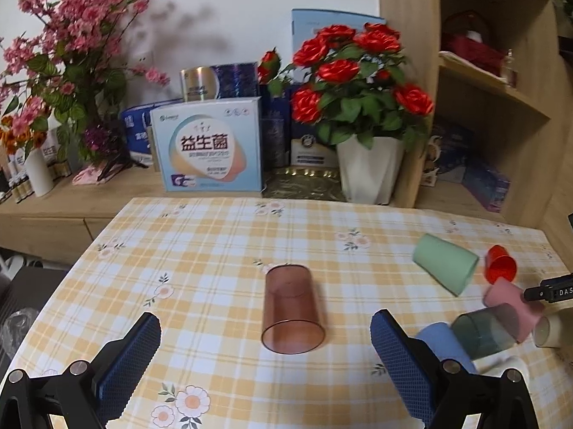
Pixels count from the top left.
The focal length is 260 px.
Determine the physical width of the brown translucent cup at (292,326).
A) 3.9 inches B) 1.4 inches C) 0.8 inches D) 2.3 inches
D
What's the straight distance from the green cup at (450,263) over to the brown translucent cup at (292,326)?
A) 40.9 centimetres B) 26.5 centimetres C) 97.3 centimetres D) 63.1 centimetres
B
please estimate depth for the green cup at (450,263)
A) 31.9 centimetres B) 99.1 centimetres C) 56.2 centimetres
A
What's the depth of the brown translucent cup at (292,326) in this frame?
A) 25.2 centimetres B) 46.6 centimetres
A
